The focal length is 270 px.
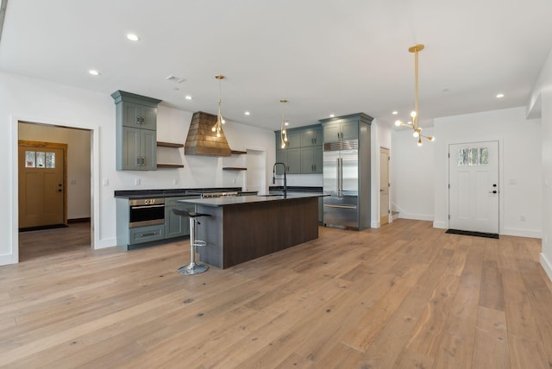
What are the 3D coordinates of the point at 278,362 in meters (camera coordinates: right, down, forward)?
(0.01, 1.19, 1.79)

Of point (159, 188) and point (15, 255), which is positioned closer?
point (15, 255)

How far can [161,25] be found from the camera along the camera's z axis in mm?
2670

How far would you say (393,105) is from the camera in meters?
5.52

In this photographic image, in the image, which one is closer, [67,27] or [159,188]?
[67,27]

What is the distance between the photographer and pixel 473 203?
242 inches

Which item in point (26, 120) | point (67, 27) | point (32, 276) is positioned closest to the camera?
point (67, 27)

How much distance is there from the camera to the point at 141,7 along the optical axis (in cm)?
240

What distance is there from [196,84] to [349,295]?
3.75m

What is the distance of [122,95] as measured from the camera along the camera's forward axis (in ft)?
15.3

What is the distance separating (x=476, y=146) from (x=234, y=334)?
21.7 ft

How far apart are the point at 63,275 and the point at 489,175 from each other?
7.94 metres

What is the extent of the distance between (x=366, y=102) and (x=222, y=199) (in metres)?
3.41

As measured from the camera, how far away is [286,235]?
4684mm

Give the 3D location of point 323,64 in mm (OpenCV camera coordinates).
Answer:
(634, -1593, 3562)

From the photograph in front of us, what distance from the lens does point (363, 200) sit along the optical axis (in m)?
6.44

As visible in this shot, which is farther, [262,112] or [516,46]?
[262,112]

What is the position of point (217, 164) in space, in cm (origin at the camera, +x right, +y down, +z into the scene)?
(-144, -50, 664)

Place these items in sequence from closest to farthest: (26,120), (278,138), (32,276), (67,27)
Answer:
(67,27) → (32,276) → (26,120) → (278,138)

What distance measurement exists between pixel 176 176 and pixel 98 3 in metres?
3.84

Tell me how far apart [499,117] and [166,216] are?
7.25m

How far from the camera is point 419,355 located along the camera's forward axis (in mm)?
1868

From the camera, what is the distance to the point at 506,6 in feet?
7.88
